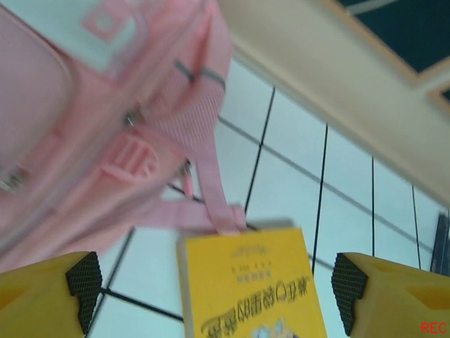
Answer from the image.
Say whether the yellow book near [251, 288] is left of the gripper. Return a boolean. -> false
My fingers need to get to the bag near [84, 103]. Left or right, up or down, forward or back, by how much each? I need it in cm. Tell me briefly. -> 9.2 centimeters to the left, 1.3 centimeters up and 13.5 centimeters forward.
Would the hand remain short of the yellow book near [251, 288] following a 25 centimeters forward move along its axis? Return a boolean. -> false
